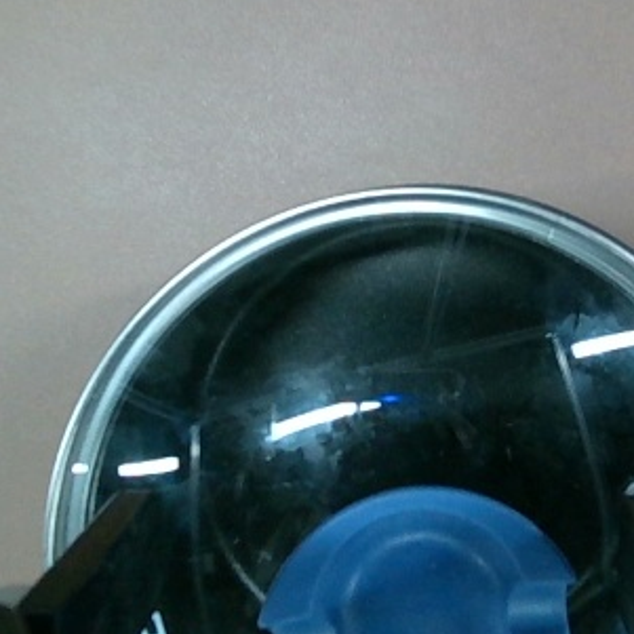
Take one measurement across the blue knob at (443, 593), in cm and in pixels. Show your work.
Physical span ≈ 5.1 cm
Endpoints: (270, 593), (565, 593)
Span in the image = 565 - 270 = 295 px
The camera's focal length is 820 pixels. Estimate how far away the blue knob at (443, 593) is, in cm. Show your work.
Distance from the camera = focal length · physical span / span in the image = 820 · 5.1 / 295 = 14.2 cm
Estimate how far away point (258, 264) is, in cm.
19.3
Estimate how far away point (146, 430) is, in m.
0.197
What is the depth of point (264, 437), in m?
0.208
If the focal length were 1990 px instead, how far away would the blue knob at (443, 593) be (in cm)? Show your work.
Distance from the camera = focal length · physical span / span in the image = 1990 · 5.1 / 295 = 34.4 cm
